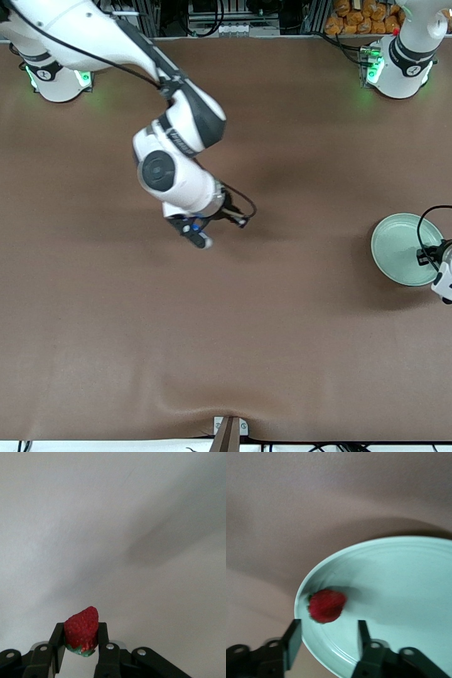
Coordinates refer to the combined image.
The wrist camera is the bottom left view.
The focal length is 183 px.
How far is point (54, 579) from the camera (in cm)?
26.3
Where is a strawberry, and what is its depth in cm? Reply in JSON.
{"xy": [82, 630], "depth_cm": 14.0}
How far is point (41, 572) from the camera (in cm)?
26.3
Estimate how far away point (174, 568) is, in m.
0.22
